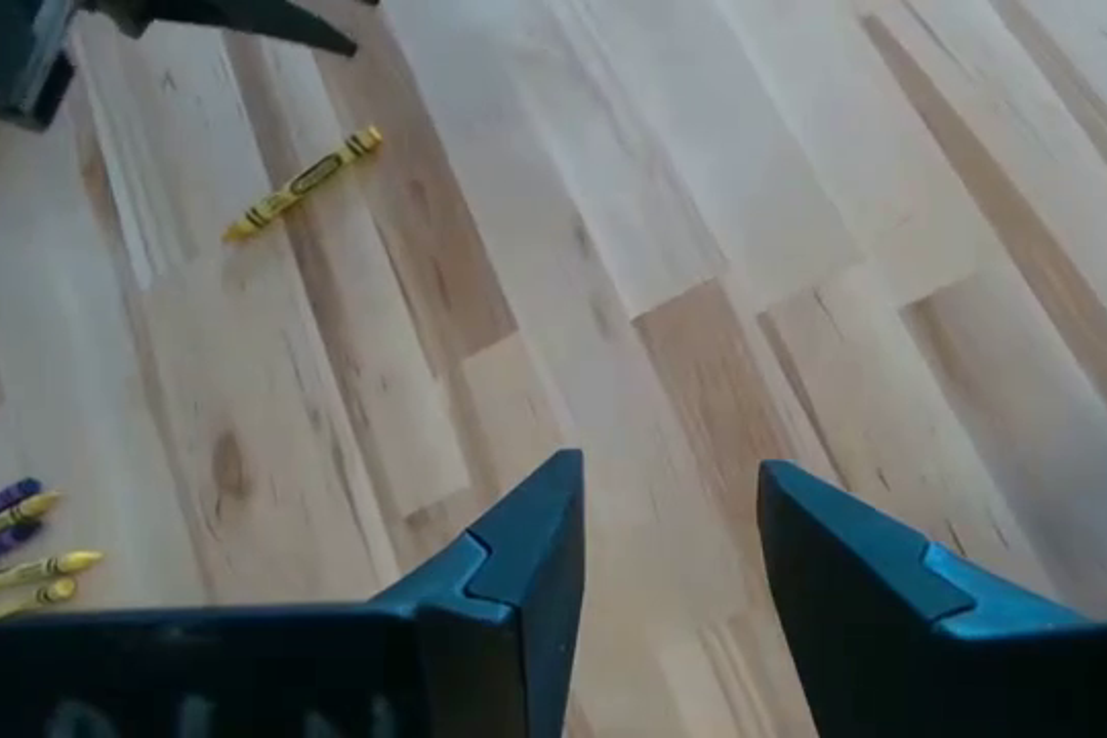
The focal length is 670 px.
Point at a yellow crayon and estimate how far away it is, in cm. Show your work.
Position in the image: (359, 144)
Opposite edges: (224, 239), (377, 131)
Apparent size = √((377 - 224)² + (239 - 131)²) = 187 px
True size ≈ 9.3 cm
Distance from the camera = focal length · true size / apparent size = 670 · 9.3 / 187 = 33.3 cm
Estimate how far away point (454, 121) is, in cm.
30.4
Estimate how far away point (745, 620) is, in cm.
24.1
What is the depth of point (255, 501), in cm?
29.8
